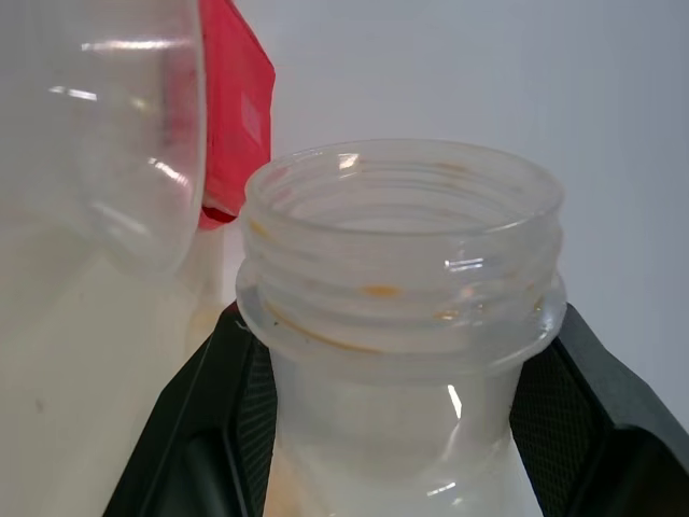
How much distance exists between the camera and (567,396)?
0.208 feet

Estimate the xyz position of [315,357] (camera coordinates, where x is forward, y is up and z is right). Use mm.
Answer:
(68, -16, -3)

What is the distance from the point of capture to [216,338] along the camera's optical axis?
0.227ft

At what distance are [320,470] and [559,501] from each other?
1.69 inches

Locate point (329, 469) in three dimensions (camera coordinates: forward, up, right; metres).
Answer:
(0.084, -0.042, -0.001)

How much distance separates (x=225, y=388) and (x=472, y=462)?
0.050m

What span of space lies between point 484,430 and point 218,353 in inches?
1.93

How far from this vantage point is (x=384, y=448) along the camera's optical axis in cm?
7.6

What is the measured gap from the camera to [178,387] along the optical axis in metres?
0.063

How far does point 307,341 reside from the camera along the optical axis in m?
0.068

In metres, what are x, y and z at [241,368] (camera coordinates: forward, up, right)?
(0.064, -0.017, -0.014)

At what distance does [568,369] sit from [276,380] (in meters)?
0.046

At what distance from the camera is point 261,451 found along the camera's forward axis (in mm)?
69

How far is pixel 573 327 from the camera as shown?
0.228ft

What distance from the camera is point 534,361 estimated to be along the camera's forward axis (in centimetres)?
7.1

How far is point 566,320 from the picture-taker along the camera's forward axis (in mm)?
71
